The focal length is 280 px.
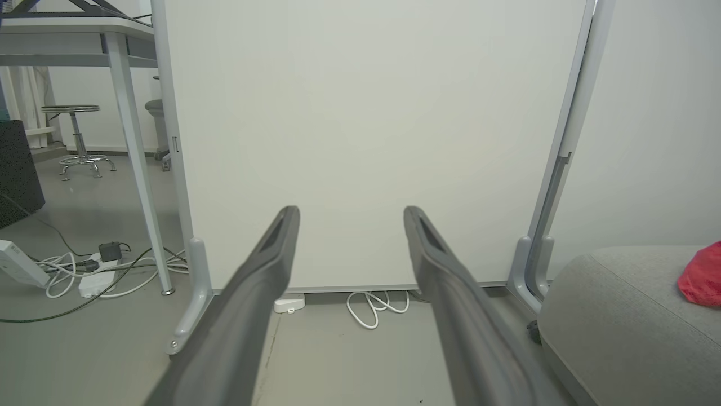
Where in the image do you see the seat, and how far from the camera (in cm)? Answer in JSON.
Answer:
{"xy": [619, 315], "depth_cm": 46.0}

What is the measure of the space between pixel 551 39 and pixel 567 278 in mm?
570

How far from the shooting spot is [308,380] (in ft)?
2.082

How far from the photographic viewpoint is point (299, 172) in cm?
71.0

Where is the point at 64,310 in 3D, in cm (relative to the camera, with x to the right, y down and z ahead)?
(-89.0, 35.4, 77.7)

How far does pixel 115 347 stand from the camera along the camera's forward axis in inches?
26.77

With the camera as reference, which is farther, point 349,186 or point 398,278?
point 398,278

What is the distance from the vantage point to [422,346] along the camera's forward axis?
0.740 metres

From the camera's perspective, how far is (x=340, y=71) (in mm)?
641

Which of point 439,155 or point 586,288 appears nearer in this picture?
point 586,288

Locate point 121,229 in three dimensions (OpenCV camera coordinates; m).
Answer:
(-1.174, 0.174, 1.316)

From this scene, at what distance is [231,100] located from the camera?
639 mm

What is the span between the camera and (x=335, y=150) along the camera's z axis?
2.296 feet

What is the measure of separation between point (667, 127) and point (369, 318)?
1.040 m

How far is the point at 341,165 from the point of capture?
2.343 feet

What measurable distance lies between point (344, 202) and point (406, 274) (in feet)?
1.009

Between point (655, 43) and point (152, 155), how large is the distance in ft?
11.389

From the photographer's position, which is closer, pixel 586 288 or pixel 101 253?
pixel 586 288
